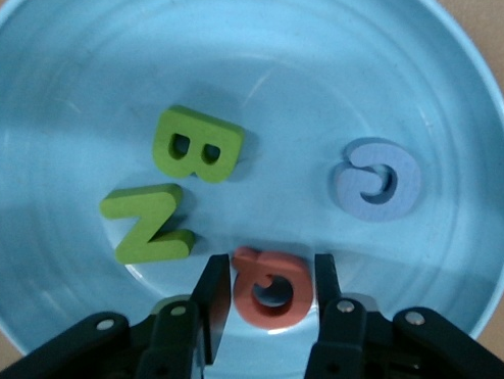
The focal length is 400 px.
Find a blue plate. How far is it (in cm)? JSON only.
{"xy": [261, 24], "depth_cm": 13.6}
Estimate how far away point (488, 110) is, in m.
0.128
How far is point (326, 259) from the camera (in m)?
0.152
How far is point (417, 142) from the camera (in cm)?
14.3
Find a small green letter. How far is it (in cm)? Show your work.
Pixel: (153, 204)
Opposite edges: (143, 187), (151, 261)
Apparent span = √((151 - 143)² + (261 - 187)²) = 74 px
Real span ≈ 3.0 cm
Depth = focal length × real span / apparent span = 400 × 3.0 / 74 = 16.2 cm
